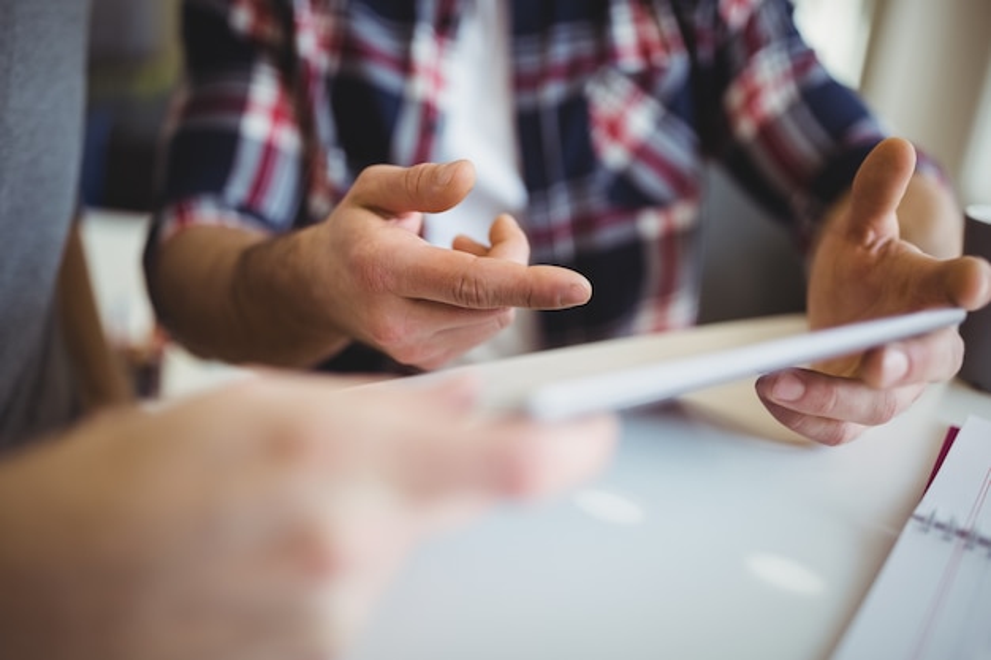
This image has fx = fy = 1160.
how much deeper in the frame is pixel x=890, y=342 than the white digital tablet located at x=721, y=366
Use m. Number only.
0.104
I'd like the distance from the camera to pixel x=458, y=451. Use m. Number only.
0.416
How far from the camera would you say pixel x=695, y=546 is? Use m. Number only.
0.620
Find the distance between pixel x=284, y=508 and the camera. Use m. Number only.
0.414
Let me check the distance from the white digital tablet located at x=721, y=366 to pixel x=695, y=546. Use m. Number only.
0.162
